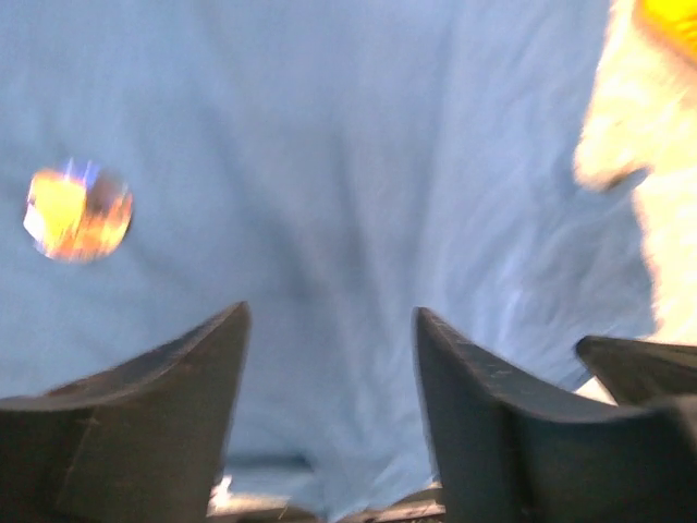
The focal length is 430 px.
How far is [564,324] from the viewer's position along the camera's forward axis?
366 millimetres

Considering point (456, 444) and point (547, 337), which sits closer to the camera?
point (456, 444)

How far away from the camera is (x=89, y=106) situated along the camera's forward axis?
0.20 meters

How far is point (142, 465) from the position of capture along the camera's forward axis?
76mm

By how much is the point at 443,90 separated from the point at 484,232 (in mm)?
104

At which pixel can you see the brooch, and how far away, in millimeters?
[78,213], 205 millimeters

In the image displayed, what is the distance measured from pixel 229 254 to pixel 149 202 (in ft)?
0.16

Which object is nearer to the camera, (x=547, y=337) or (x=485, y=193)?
(x=485, y=193)

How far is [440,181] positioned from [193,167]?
0.16 m

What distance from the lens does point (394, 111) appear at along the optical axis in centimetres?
26.8

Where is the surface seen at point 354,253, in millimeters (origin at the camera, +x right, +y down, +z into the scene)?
(5, -7, 273)

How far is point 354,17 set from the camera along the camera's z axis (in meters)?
0.25

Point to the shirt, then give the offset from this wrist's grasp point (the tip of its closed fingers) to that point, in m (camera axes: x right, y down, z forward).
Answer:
[349,151], offset (0.007, -0.086, 0.112)

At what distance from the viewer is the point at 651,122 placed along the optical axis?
37.3cm

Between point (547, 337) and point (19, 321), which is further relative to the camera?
point (547, 337)

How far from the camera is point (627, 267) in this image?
385 millimetres

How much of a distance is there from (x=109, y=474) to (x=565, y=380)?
1.309ft

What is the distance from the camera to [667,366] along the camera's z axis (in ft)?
0.68

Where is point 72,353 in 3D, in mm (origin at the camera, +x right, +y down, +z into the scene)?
(-142, 46, 218)
